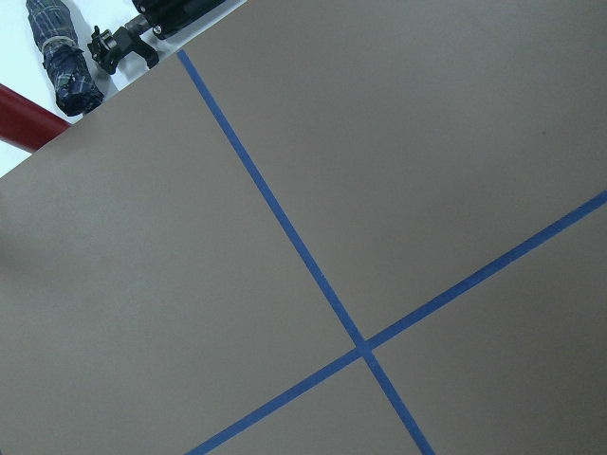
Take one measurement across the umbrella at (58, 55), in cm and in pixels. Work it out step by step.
Real span ≈ 5.0 cm
Opposite edges: (44, 61), (78, 48)
Span in pixels = √((78 − 44)² + (61 − 48)²) = 36 px
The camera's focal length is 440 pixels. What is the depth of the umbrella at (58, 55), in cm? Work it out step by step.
Depth = focal length × real span ÷ span in pixels = 440 × 5.0 ÷ 36 = 61.1 cm
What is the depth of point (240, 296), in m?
0.46
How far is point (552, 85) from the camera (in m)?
0.43
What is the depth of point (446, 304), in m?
0.41
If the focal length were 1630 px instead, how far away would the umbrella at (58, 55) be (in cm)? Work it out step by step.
Depth = focal length × real span ÷ span in pixels = 1630 × 5.0 ÷ 36 = 226.4 cm
